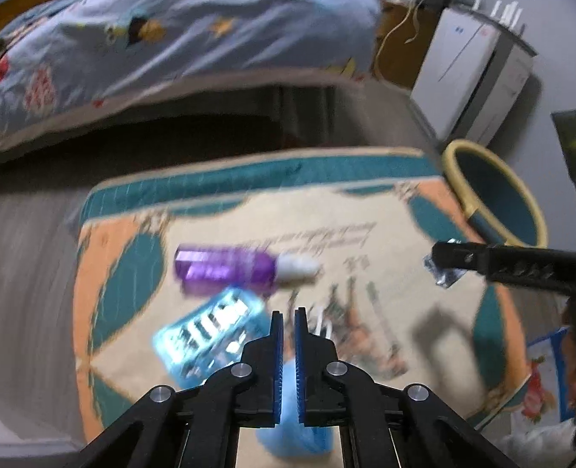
**Question:** distance camera pixel (371, 97)
**Answer:** 104.3 cm

**Question:** the depth at pixel (359, 261)?
**Answer:** 26.6 cm

**Question:** How far is pixel (317, 77) from me, looking through this camera?
**Answer:** 39.6 cm

**Question:** Less than 90 cm from the camera: is that where pixel (259, 52) is?
**Answer:** Yes

**Question:** Which one is more distant from the lens: pixel (166, 382) or pixel (315, 350)?
**Answer:** Pixel (166, 382)

**Question:** What's the length of the vector from pixel (371, 97) to pixel (317, 77)?
**Answer:** 80.9 cm

